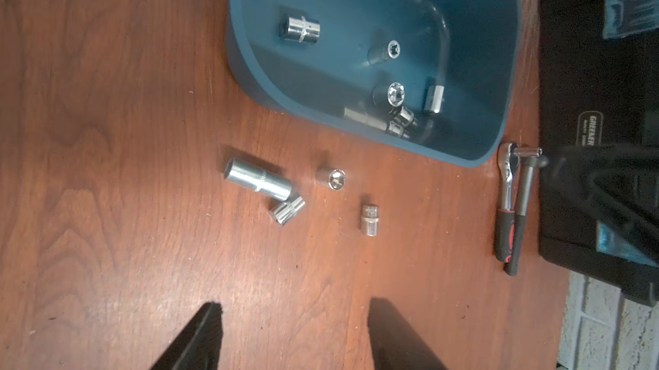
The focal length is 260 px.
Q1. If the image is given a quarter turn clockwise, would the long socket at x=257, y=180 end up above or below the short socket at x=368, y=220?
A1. Above.

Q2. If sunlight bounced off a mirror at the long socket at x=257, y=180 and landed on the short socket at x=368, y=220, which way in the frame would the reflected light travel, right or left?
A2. Right.

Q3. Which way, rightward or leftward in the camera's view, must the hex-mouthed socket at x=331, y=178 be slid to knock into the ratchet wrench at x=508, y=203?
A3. Rightward.

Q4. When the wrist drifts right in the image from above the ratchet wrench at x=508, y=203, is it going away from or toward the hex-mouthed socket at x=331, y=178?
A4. Away from.

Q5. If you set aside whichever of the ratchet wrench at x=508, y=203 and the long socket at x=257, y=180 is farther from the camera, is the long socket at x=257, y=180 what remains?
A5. Yes.

